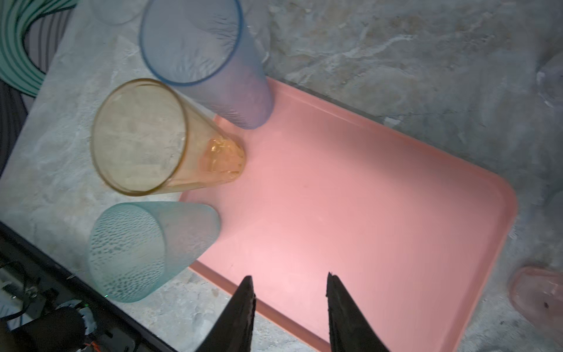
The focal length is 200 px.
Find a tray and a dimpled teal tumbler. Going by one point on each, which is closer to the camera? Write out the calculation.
Tray: at (347, 199), depth: about 26.0 cm
Dimpled teal tumbler: at (149, 238), depth: about 16.7 cm
Comparison: 16.7 < 26.0
Answer: dimpled teal tumbler
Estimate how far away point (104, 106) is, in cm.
15.7
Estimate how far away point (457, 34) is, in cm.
25.8
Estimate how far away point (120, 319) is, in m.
0.294
